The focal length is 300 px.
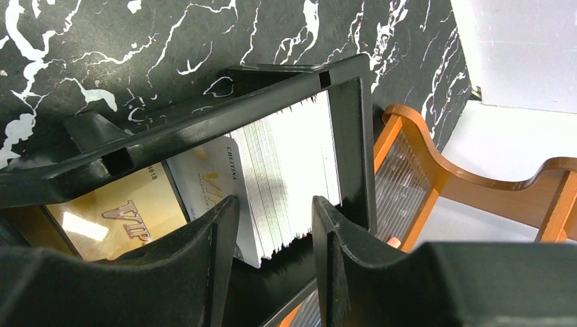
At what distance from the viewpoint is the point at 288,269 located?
17.5 cm

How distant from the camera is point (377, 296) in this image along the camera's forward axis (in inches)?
2.08

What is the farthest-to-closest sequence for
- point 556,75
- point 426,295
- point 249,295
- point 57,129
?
point 556,75, point 249,295, point 57,129, point 426,295

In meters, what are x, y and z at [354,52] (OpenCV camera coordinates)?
(0.058, -0.100, 0.257)

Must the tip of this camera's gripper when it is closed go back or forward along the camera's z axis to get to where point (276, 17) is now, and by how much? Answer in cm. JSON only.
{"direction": "forward", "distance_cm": 4.7}

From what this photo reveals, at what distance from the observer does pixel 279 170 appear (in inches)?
5.96

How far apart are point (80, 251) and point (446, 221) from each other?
1.451ft

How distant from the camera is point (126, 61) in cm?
14.7

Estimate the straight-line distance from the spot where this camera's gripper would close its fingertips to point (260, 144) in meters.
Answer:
0.03

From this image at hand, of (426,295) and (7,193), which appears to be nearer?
(426,295)

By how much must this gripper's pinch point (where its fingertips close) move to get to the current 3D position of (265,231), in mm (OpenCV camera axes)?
(-5, 17, 9)

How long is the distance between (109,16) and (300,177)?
122 millimetres

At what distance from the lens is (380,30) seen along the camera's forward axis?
271 mm

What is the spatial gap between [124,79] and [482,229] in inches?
17.80

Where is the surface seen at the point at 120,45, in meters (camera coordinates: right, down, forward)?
(-0.083, -0.060, 0.144)

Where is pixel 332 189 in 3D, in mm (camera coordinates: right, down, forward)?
(27, 14, 184)

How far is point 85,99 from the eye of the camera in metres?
0.14

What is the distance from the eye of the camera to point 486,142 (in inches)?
18.05

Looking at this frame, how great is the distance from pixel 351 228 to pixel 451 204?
40.2 centimetres

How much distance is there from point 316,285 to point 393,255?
0.11m

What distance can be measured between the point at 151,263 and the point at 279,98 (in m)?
0.08

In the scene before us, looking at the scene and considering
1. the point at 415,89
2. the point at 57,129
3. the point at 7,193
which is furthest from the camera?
the point at 415,89

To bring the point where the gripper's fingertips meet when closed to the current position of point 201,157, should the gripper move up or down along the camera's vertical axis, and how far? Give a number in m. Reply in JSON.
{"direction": "up", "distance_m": 0.022}

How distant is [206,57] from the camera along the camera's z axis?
17.3 centimetres

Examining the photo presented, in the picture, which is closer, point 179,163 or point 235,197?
point 235,197

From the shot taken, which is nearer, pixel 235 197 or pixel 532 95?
pixel 235 197

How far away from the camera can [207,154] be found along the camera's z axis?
0.14m
